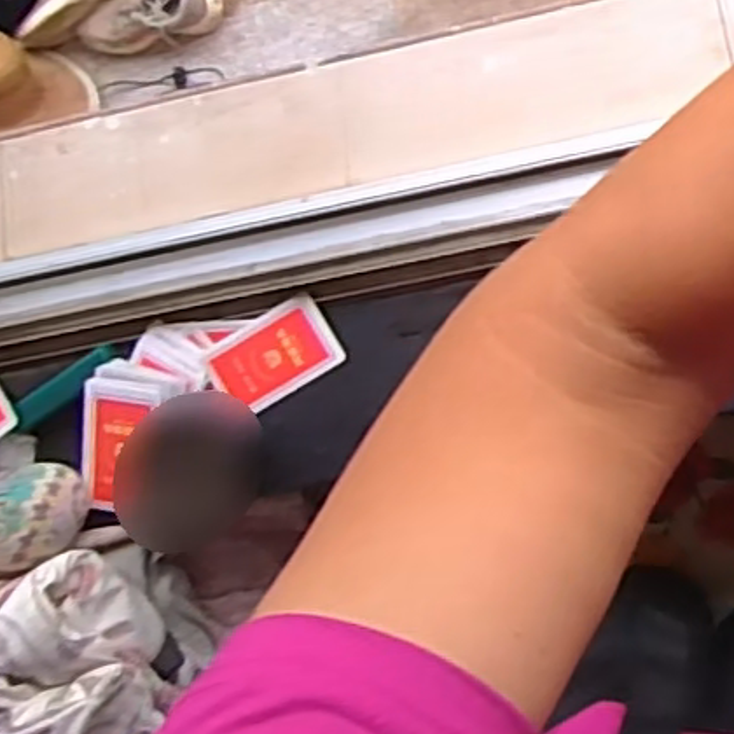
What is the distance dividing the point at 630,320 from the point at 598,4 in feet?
1.73

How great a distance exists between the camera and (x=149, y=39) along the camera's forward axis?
148.0 centimetres

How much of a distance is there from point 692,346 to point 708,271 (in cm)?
2.9

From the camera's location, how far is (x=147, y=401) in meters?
0.69

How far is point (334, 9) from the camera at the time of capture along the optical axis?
1532 mm

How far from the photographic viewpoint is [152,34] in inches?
57.91

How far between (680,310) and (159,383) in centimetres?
49.9

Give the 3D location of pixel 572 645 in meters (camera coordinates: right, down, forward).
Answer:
(0.050, 0.065, 0.238)

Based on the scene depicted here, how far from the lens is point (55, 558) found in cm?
62.1

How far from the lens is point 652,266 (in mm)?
241

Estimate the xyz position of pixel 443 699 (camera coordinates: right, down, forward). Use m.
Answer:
(0.017, 0.069, 0.214)

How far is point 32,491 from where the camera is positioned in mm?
626

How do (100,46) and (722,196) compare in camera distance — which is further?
(100,46)

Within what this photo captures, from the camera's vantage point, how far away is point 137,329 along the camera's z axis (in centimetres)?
67.2

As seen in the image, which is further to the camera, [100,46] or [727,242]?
[100,46]

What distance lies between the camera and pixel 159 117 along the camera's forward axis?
72.4 centimetres

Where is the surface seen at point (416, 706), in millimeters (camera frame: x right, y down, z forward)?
(11, 69, 213)

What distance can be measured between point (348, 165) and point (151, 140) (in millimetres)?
144

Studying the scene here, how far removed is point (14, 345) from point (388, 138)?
0.29 m

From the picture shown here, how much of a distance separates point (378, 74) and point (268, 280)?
17.3cm
